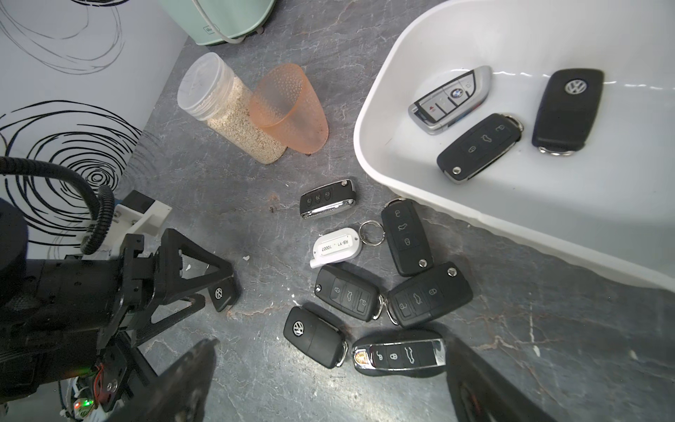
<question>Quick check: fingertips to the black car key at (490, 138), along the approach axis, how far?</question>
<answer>Approximately 14.4 cm</answer>
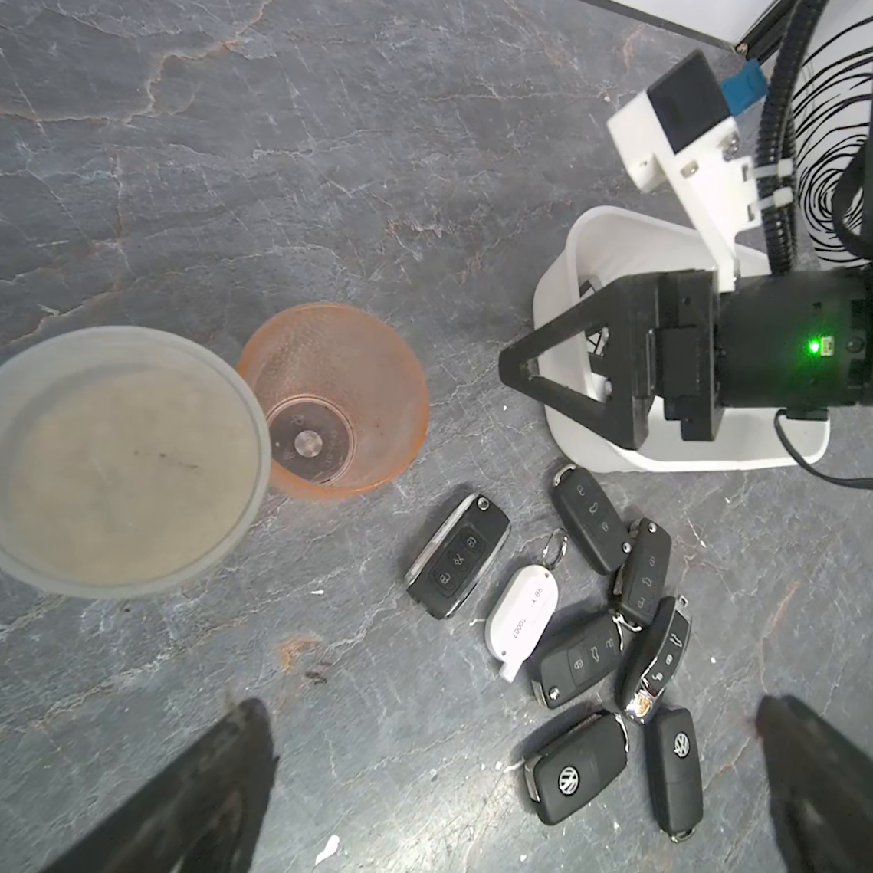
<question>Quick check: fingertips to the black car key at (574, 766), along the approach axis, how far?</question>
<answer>Approximately 11.1 cm</answer>
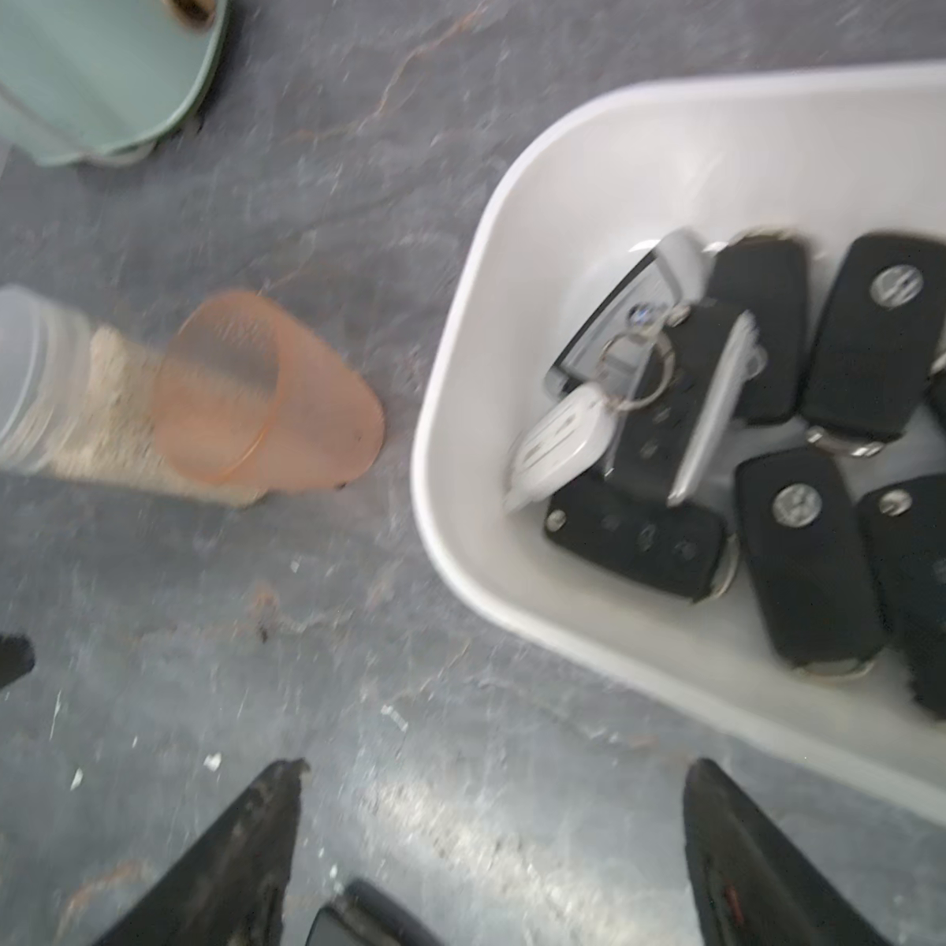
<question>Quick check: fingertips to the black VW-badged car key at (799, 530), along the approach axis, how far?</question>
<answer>Approximately 8.4 cm</answer>
